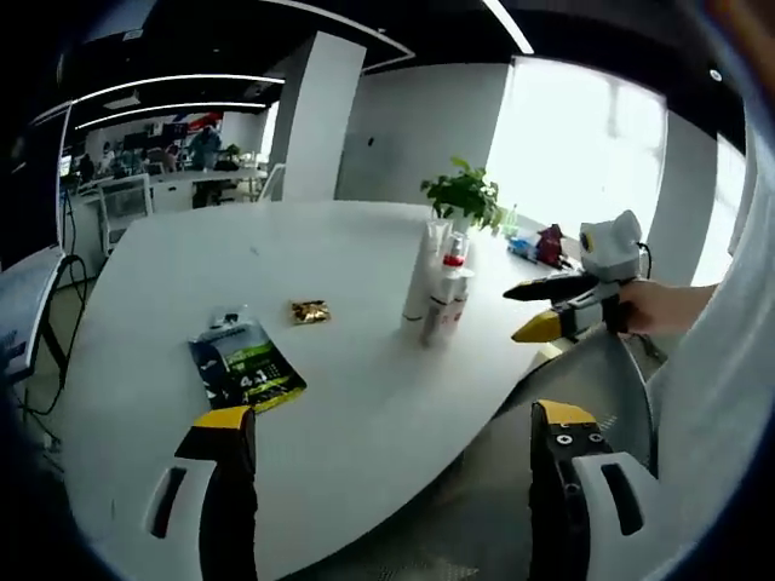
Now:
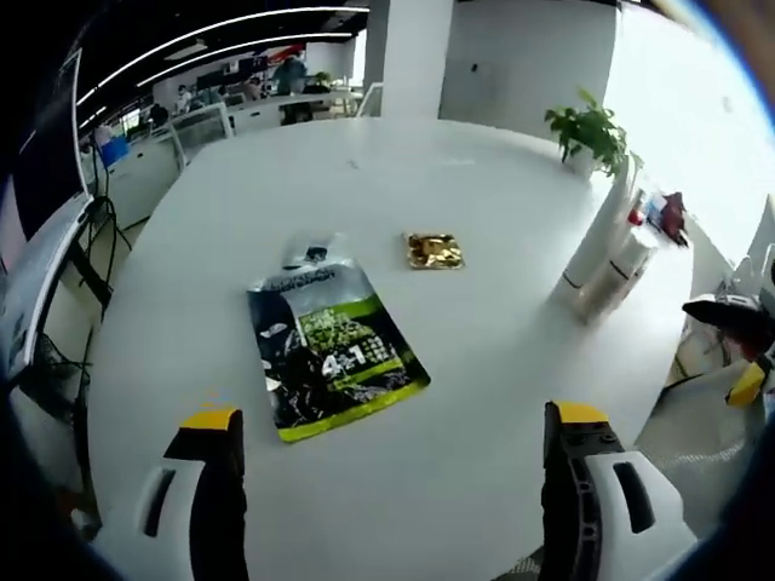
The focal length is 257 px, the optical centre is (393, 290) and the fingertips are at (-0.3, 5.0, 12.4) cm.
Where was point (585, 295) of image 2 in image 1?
[422, 325]
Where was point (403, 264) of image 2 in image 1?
[289, 321]
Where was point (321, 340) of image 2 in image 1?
[239, 368]
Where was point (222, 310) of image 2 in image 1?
[171, 355]
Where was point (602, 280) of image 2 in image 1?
[429, 310]
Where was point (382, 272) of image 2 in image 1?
[274, 327]
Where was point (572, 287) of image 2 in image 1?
[408, 320]
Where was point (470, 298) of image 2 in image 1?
[334, 338]
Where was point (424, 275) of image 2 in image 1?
[303, 327]
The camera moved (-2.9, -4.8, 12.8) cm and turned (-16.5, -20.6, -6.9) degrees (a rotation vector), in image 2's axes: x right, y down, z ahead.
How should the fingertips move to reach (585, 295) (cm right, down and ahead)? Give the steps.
In image 1: (422, 325)
Lens distortion: too large to triangulate
Depth ≈ 21.8 cm
Right of the camera ≈ 20.6 cm
Down from the camera ≈ 0.6 cm
Offset = (right, down, depth) − fingertips = (20.6, 0.6, 21.8) − (-0.3, 5.0, 12.4) = (20.9, -4.4, 9.4) cm
Between the fingers? no
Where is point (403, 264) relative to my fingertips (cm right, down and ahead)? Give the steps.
In image 1: (289, 321)
Lens distortion: too large to triangulate
Depth ≈ 26.9 cm
Right of the camera = (x − centre x) × depth / focal length = (403 − 393) × 26.9 / 257 = 1.0 cm
Down from the camera = (y − centre y) × depth / focal length = (264 − 290) × 26.9 / 257 = -2.7 cm
Offset = (right, down, depth) − fingertips = (1.0, -2.7, 26.9) − (-0.3, 5.0, 12.4) = (1.3, -7.7, 14.5) cm
Between the fingers? no
